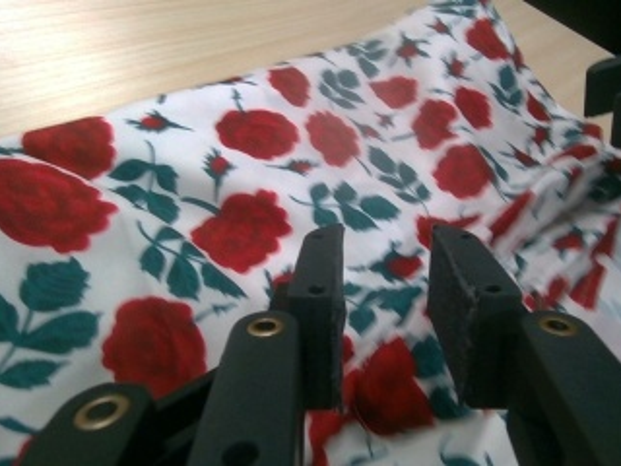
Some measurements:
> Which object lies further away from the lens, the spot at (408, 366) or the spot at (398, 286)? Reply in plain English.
Out of the spot at (408, 366) and the spot at (398, 286), the one further from the camera is the spot at (398, 286).
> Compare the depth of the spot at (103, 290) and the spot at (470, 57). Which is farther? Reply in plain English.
Looking at the spot at (103, 290) and the spot at (470, 57), the one further back is the spot at (470, 57).
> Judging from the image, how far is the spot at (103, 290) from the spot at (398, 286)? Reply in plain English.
The spot at (103, 290) and the spot at (398, 286) are 4 inches apart.
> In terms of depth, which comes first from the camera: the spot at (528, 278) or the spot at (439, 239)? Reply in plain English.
Depth-wise, of the spot at (528, 278) and the spot at (439, 239), the nearer is the spot at (439, 239).
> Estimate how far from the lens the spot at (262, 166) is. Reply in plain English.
The spot at (262, 166) sits 8 inches from the camera.
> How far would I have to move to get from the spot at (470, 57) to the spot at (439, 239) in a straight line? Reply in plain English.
In the real scene, the spot at (470, 57) and the spot at (439, 239) are separated by 9 inches, point to point.
